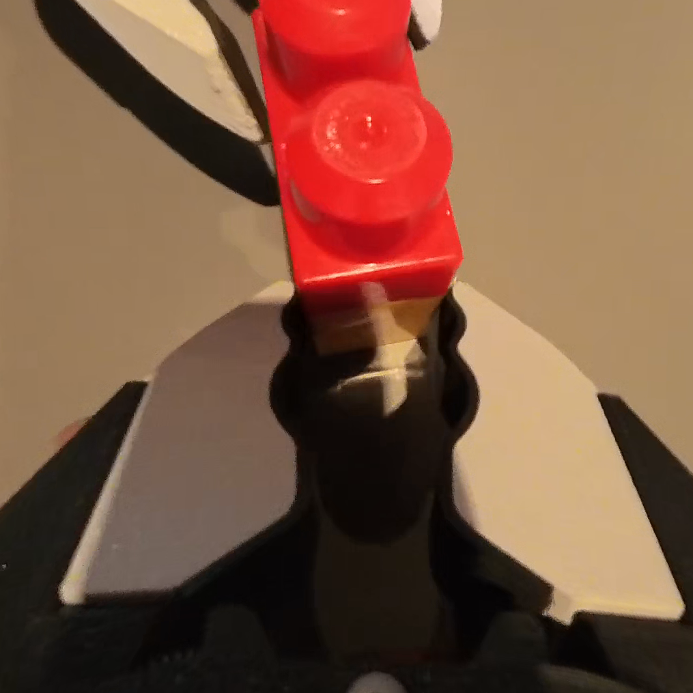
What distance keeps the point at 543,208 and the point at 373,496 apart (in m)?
0.099

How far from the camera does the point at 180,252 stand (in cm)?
16.2

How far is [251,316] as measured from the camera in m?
0.113

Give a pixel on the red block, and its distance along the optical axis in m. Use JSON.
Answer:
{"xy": [354, 122], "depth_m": 0.084}

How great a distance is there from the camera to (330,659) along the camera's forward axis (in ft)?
0.453

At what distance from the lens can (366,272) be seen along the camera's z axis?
9.7 centimetres

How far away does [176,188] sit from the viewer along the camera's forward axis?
16.7 cm

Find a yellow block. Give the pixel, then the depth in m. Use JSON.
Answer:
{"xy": [358, 324], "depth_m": 0.126}

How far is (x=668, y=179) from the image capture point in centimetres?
16.5

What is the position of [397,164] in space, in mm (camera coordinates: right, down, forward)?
(8, -28, 83)

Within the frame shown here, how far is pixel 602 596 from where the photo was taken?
0.064 metres

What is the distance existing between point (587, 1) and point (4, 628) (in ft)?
0.739

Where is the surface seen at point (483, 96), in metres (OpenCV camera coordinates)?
(0.044, -0.082, 0.173)

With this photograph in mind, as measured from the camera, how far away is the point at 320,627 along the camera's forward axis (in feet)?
0.458
